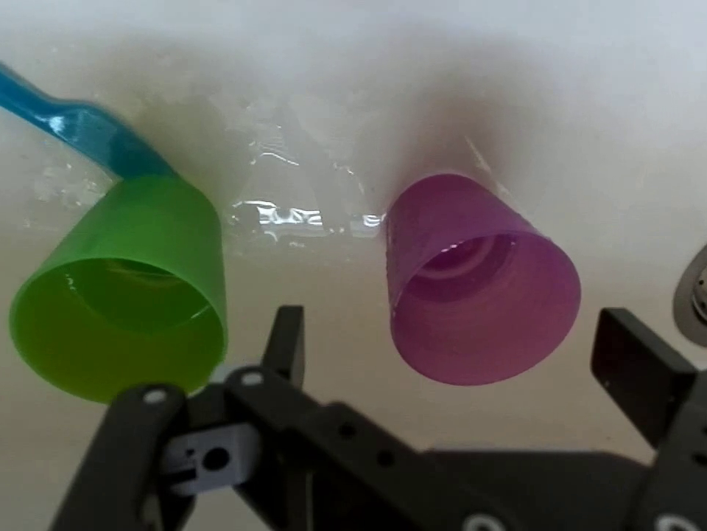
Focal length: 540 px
The estimated depth of point 110,173 from the camera is 26.2 cm.
The estimated distance from point 126,244 to point 584,118 is 22.1 cm.
Depth-wise, of point 126,244 and point 666,332, the nearer is point 126,244.
The range from the camera to point 7,268 is 28.4 cm.
